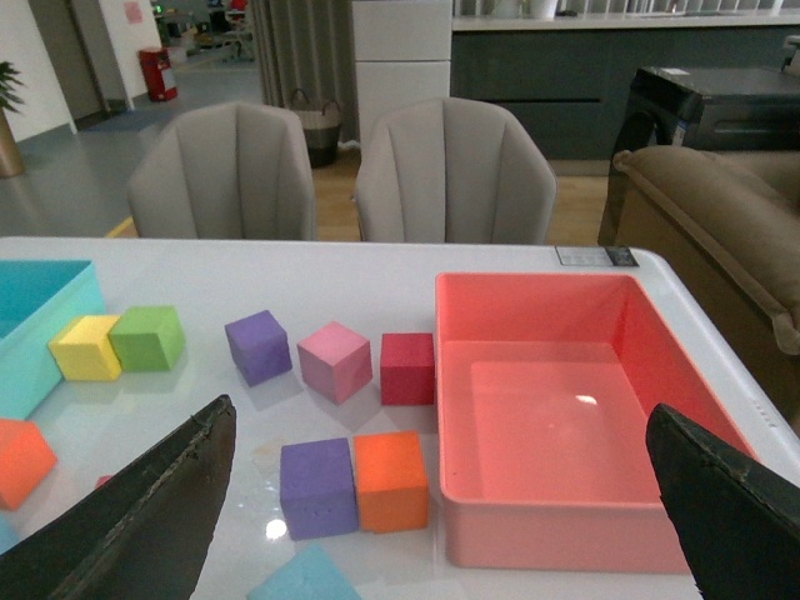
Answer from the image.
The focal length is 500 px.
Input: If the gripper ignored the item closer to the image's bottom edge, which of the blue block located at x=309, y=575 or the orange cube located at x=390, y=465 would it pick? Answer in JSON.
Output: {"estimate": "the orange cube"}
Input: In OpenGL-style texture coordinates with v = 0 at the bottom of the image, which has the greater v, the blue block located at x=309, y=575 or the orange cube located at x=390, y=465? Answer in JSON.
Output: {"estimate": "the orange cube"}
